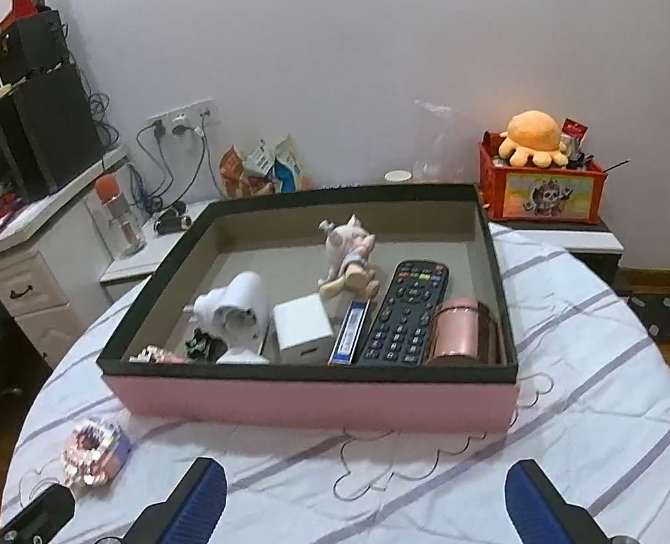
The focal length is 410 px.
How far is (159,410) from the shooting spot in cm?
27.1

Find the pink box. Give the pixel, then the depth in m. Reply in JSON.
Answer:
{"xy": [319, 397], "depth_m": 0.227}

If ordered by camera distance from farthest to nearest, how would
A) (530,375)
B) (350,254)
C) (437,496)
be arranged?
(350,254), (530,375), (437,496)

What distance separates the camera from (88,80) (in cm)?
112.2

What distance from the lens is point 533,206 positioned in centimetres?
100.0

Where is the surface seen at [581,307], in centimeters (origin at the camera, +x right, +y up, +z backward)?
(20.2, -2.1, -29.4)

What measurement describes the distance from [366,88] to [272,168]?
35.7 cm

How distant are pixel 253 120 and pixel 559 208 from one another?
920 millimetres

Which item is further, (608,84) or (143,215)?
(143,215)

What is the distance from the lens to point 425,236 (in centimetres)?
40.4

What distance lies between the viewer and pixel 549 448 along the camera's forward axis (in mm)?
202

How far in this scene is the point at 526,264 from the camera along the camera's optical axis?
0.350 meters

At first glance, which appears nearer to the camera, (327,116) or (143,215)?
(327,116)

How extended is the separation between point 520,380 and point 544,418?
3.4 centimetres

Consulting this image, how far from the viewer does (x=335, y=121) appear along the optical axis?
117.1 cm

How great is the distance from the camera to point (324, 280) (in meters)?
0.373

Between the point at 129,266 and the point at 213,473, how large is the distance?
1173mm

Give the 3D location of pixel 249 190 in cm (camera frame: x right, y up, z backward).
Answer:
(-25.7, 25.0, -119.8)
